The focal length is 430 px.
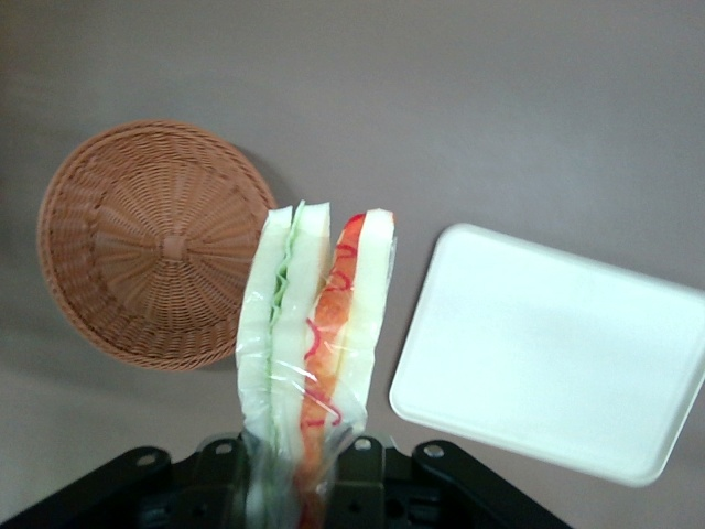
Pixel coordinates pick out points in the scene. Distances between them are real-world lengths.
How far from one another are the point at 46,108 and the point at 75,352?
0.318 metres

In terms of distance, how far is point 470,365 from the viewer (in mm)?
559

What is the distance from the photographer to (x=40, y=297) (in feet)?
1.872

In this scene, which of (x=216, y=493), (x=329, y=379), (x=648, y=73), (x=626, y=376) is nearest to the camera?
(x=216, y=493)

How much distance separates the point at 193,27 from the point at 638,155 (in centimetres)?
56.0

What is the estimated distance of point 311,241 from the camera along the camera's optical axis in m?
0.173

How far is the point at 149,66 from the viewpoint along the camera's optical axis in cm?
52.0

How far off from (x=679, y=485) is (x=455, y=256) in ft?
1.439

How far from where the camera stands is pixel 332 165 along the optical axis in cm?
52.9

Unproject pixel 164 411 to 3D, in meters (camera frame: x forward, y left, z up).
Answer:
(0.589, 0.264, -0.196)

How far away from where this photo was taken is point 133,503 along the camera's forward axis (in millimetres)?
100

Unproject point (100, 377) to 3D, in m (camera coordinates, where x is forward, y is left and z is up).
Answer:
(0.585, 0.351, -0.148)

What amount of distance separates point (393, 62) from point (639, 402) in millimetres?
537

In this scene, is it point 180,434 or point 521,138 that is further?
point 180,434

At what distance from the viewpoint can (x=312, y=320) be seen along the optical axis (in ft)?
0.492

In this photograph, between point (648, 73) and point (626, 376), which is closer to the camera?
point (648, 73)

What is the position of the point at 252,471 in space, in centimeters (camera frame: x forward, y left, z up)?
(12.3, 3.0, -5.8)

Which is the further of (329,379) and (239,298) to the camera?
(239,298)

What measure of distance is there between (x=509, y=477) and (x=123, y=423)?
54.0 centimetres

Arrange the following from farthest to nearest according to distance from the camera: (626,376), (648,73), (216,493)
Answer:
(626,376)
(648,73)
(216,493)

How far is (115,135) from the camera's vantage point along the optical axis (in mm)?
481

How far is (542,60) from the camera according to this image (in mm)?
502

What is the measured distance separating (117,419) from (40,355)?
136mm
